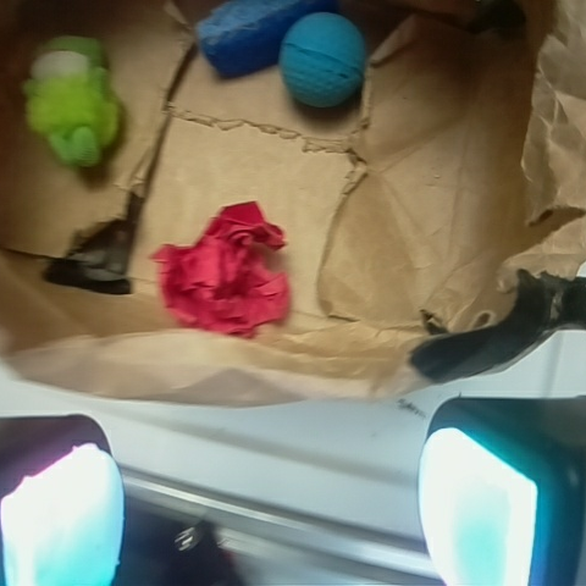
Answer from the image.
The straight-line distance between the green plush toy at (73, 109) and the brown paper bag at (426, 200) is 0.18 metres.
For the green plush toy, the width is 0.04 metres.
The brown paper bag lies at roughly 0.19 metres from the camera.
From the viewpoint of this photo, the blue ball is 0.17 metres away.
